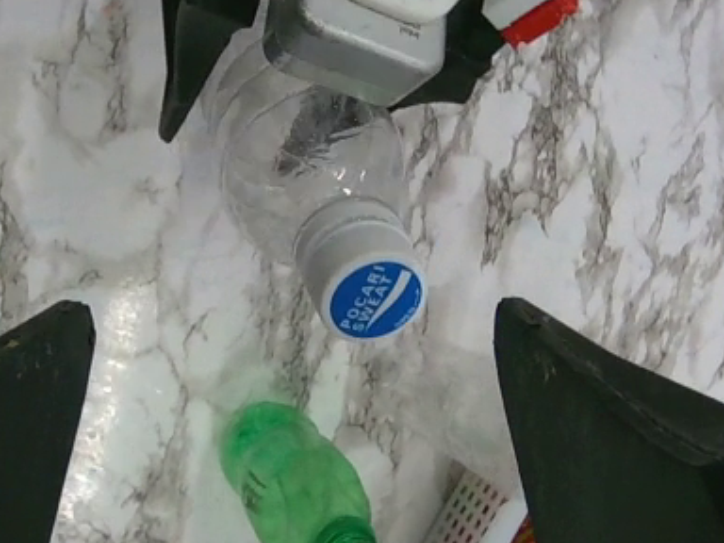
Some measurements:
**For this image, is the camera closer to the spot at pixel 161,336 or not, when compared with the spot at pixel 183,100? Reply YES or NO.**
NO

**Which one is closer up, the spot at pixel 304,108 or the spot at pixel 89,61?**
the spot at pixel 304,108

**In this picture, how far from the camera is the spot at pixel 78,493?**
17.2 inches

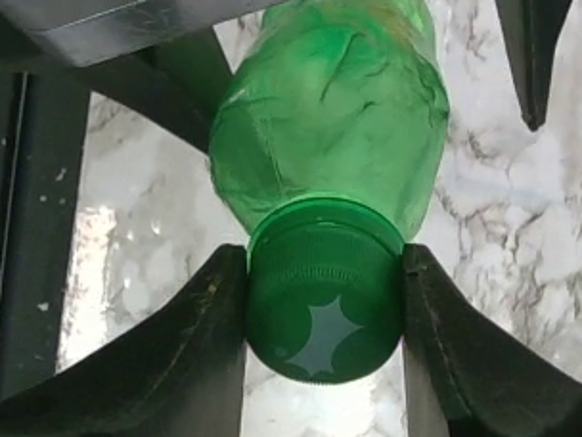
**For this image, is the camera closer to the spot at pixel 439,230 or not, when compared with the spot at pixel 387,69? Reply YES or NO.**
NO

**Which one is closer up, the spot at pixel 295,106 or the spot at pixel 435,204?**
the spot at pixel 295,106

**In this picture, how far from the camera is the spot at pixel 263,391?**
16.4 inches

